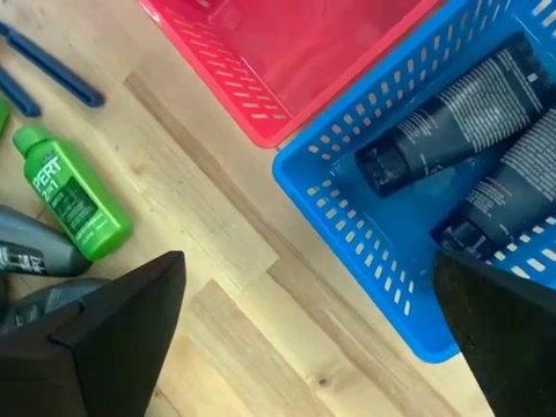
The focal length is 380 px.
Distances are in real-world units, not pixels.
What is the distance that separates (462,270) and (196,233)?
0.18 metres

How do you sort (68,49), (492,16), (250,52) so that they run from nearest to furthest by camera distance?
(492,16), (250,52), (68,49)

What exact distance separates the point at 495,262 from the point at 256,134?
5.05 inches

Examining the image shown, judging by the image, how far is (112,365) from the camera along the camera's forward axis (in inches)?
2.75

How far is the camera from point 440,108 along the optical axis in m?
0.18

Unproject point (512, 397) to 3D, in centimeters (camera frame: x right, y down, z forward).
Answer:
(4.8, 3.9, 7.7)

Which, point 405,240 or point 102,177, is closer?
point 405,240

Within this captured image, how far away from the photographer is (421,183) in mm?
203

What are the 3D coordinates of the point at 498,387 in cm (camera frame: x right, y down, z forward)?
(4.8, 3.9, 8.1)

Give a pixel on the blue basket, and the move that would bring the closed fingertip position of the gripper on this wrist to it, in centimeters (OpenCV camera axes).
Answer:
(378, 232), offset (4.5, -0.5, 10.3)

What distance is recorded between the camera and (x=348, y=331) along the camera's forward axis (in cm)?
22.7

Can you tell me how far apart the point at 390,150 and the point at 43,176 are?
0.21 m

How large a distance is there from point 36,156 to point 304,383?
0.742ft

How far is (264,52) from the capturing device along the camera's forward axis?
21.9 cm

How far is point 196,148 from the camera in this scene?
240mm

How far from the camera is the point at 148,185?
0.827 ft

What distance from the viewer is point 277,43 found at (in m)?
0.22
